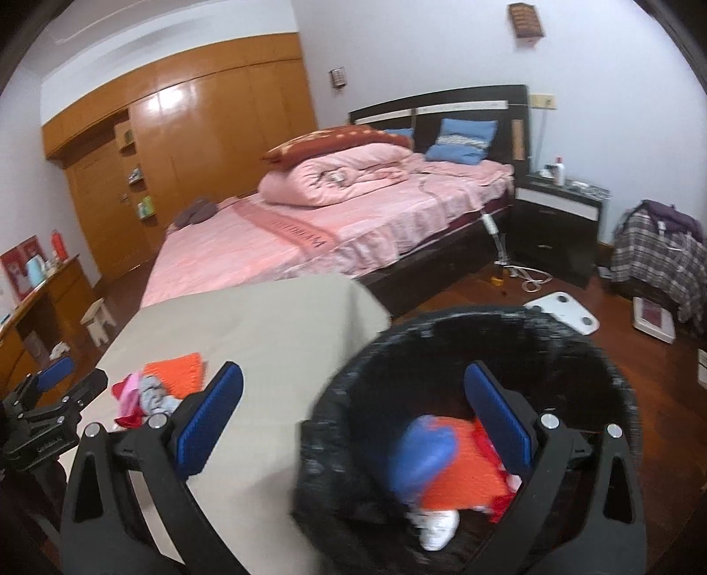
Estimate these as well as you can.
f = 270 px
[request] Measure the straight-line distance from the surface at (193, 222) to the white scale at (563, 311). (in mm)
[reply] Approximately 2178 millimeters.
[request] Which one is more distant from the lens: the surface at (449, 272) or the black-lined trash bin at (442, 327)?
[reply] The surface at (449, 272), I'd say.
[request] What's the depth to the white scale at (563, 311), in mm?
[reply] It's roughly 902 millimeters from the lens.
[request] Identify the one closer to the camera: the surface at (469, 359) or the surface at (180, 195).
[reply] The closer one is the surface at (469, 359).
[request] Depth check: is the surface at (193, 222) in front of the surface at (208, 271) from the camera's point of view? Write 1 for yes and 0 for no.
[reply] 0
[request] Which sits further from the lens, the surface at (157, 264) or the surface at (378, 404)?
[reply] The surface at (157, 264), I'd say.
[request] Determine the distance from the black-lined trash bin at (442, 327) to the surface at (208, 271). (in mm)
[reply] Straight line: 779 millimeters.
